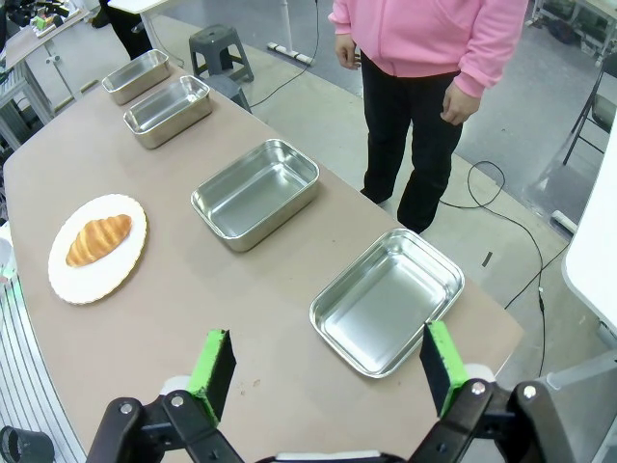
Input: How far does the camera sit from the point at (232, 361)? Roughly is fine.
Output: About 14cm
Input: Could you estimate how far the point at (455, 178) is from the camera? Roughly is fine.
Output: About 171cm
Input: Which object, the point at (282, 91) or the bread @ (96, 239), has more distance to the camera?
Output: The point at (282, 91)
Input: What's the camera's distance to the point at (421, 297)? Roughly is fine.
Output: About 46cm
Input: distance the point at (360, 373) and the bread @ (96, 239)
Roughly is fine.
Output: About 47cm
